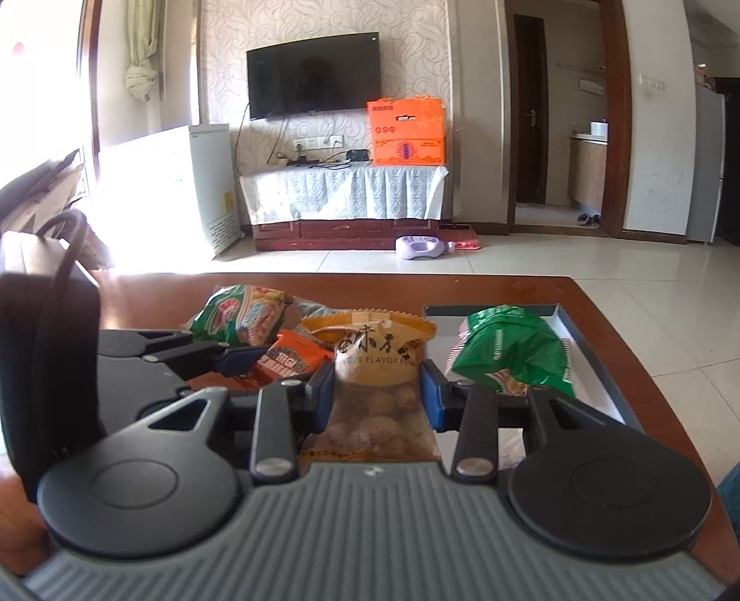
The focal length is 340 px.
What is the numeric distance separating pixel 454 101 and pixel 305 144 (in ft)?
3.48

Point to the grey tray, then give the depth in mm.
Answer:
[597,365], 276 mm

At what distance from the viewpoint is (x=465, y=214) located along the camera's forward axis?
7.494 ft

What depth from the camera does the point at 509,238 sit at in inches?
87.12

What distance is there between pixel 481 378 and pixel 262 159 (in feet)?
8.03

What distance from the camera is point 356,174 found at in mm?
1867

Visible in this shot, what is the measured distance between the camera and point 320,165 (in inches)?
79.51

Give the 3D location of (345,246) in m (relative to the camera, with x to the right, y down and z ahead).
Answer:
(-0.181, -0.242, 2.092)

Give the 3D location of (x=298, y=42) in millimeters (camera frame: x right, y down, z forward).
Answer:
(-519, -1641, 1846)

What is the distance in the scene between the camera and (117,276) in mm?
682

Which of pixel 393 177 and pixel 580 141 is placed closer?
pixel 393 177

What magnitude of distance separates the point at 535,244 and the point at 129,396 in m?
2.32

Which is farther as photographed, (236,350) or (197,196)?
(197,196)

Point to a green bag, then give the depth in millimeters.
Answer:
[514,352], 272 millimeters

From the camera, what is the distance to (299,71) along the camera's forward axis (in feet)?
6.36

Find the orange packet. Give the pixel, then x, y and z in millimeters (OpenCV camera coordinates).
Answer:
[289, 358], at (-57, 48, 220)

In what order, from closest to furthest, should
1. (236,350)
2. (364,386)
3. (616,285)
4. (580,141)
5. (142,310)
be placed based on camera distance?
(364,386) → (236,350) → (142,310) → (616,285) → (580,141)

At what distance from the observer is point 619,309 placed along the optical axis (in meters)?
1.31

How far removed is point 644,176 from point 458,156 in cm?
157.4

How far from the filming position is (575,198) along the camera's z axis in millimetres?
3033
